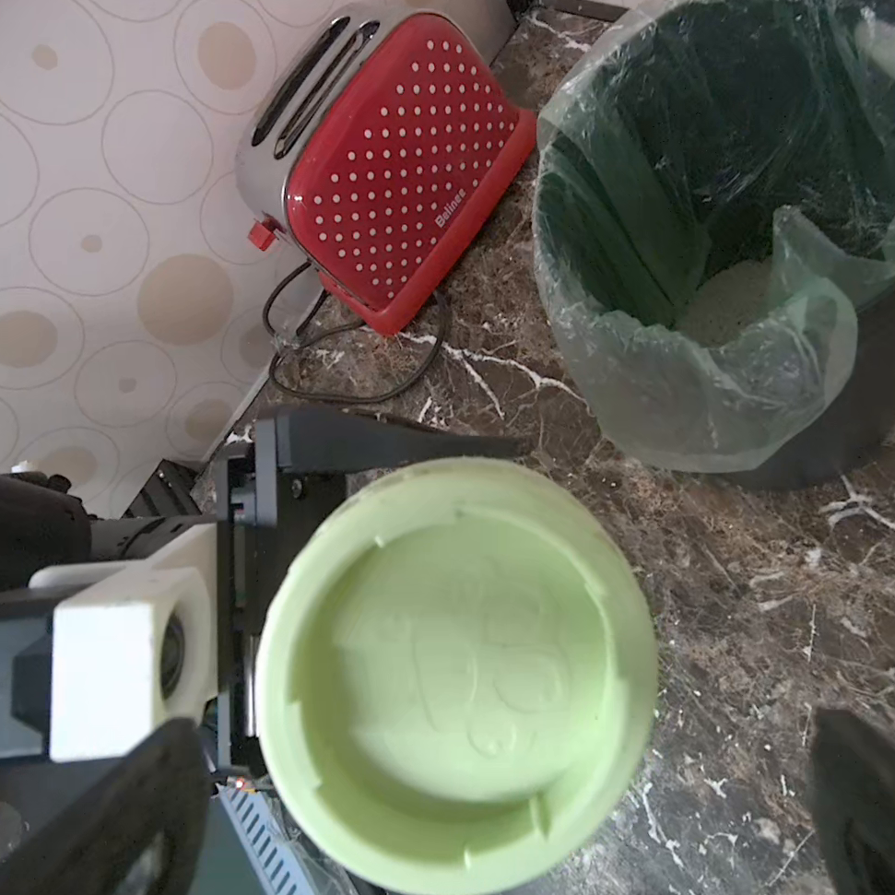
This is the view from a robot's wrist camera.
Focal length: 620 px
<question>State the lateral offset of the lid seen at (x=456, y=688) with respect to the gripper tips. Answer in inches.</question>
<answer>Left: 0.4 inches.</answer>
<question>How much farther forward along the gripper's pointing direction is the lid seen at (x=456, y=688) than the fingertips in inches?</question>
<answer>Roughly 0.9 inches.</answer>
